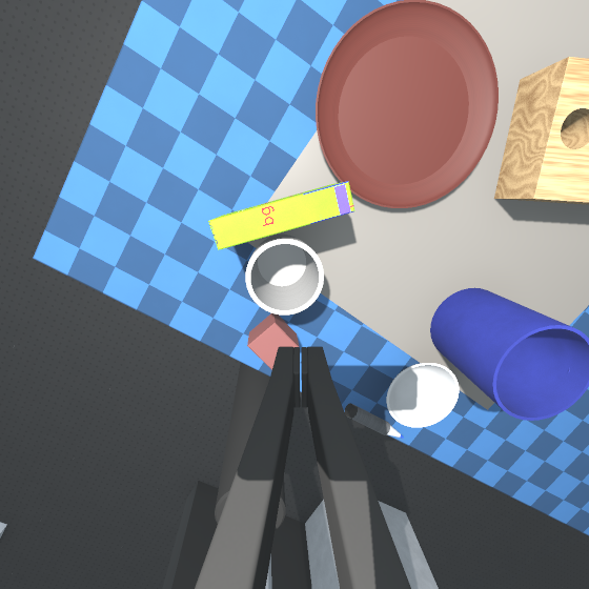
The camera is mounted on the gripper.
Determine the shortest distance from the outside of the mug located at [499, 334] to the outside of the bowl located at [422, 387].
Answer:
0.3 inches
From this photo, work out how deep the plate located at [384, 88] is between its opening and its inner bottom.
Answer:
0.4 inches
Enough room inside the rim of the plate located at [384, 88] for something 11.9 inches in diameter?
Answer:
no
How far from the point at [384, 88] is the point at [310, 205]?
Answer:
6.0 inches
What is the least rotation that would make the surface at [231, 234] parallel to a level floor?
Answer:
0 deg
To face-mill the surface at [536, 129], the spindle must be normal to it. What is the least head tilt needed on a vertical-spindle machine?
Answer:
90 deg
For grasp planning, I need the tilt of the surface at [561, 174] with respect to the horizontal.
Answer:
0 deg
